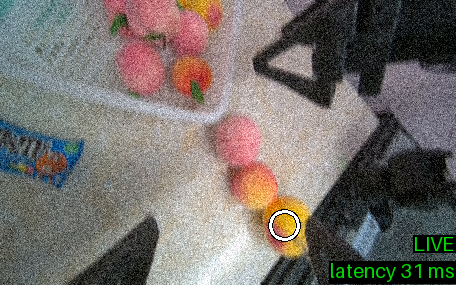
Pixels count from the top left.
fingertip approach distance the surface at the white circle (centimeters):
9.0
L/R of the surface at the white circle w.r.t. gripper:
right
